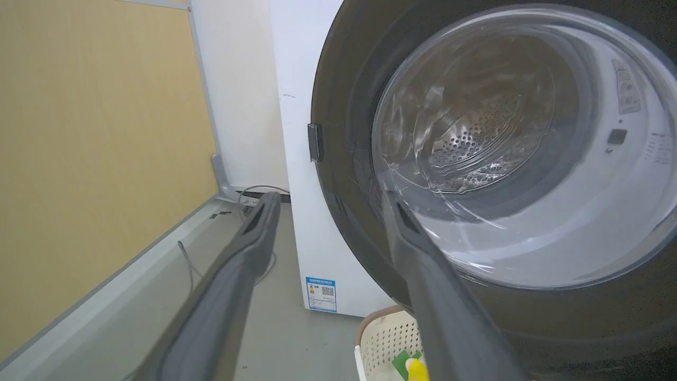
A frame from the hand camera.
I'd like the distance from the camera to the door near (338, 105). Tell me briefly. That's 36.8 cm.
Does the machine near (296, 79) lie beyond 20 cm of the camera? (Y/N) Y.
Let me know the depth of the surface at (369, 302). Tell me briefly. Maybe 58.1 cm.
If I'm looking through this camera, how far away is the basket near (381, 333)? Tell me briefly. That's 49.6 cm.
How far is the surface at (534, 46) from where the picture was taken? Tell me briefly. Looks like 32.2 cm.
Please report the distance between the lens and the surface at (319, 61). Tell me briefly. Looks like 35.0 cm.
Which of the surface at (457, 34) and the surface at (450, 207) is the camera farther from? Tell me briefly. That's the surface at (450, 207).
